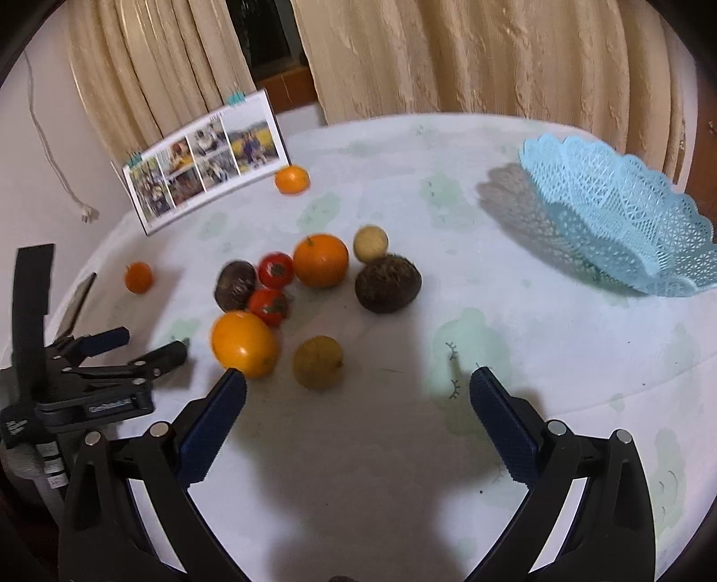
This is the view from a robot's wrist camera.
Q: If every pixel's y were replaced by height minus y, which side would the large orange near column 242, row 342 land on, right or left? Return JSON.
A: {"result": "left"}
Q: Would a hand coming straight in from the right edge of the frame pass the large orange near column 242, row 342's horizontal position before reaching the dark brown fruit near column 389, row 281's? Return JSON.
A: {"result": "no"}
